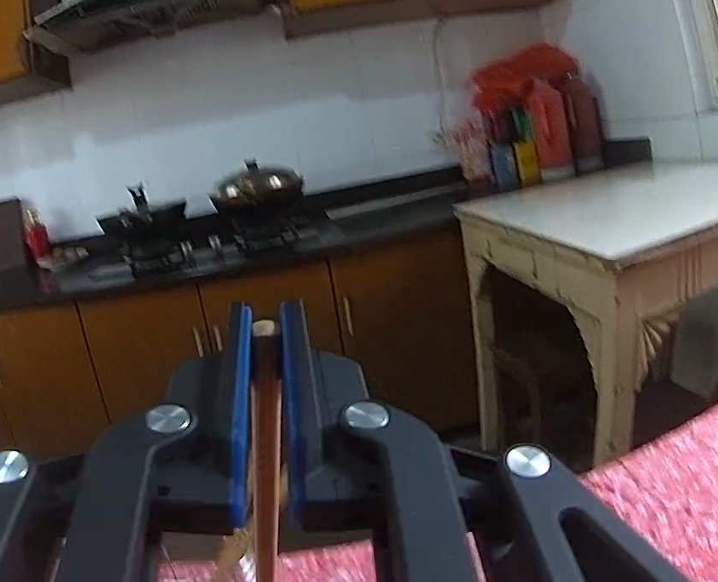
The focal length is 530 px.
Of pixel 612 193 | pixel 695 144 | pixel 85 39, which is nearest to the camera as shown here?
pixel 612 193

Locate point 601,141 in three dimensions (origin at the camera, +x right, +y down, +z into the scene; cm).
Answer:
(94.5, -51.7, 179.4)

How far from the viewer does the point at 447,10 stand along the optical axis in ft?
5.884

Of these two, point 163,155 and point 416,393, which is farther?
point 163,155

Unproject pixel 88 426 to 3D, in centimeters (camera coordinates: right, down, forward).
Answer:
(-83.1, 46.8, 147.5)

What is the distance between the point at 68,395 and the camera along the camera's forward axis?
4.714 ft

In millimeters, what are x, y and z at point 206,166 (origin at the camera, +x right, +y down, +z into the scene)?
(-575, -465, 1877)

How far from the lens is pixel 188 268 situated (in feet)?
4.800

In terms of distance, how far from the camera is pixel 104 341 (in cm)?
141.3

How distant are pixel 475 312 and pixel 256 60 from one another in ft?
4.002

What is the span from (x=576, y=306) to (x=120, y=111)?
5.658 feet

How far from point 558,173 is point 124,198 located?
1.624 metres

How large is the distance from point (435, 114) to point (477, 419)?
116.6 cm

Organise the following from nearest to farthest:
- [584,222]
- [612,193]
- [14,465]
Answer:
[14,465]
[584,222]
[612,193]

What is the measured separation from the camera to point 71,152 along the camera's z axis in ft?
5.796

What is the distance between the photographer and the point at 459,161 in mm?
2042

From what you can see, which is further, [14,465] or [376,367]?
[376,367]

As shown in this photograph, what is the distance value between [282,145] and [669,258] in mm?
1501

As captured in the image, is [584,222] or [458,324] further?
[458,324]

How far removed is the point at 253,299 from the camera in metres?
1.463

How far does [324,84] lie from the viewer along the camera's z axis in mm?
1886

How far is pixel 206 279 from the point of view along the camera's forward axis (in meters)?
1.422

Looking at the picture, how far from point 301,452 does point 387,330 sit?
1484 millimetres
